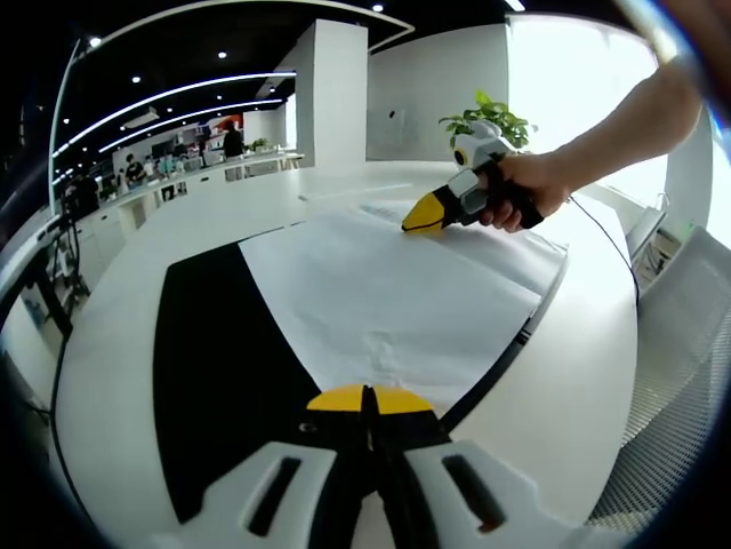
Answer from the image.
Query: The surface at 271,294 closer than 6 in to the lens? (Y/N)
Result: N
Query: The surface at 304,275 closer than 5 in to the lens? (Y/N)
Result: N
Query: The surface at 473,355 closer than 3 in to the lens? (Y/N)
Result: N
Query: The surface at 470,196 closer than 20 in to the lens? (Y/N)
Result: Y
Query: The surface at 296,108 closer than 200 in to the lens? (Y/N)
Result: Y
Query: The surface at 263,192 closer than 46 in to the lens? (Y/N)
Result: Y
